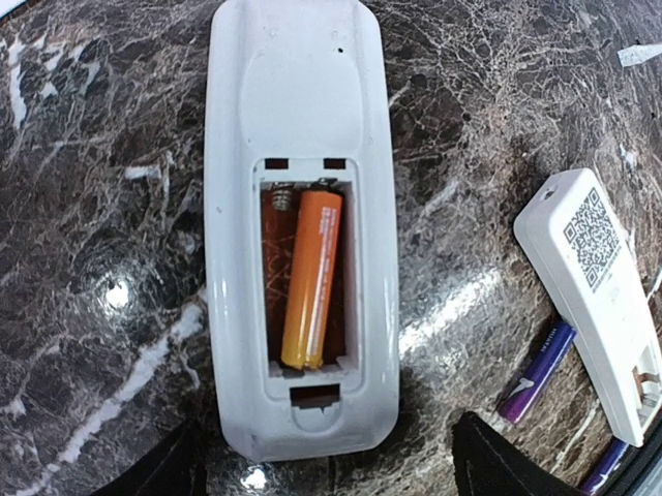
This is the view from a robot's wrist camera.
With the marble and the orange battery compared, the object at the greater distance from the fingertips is the marble.
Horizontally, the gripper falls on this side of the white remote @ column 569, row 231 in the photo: left
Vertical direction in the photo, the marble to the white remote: down.
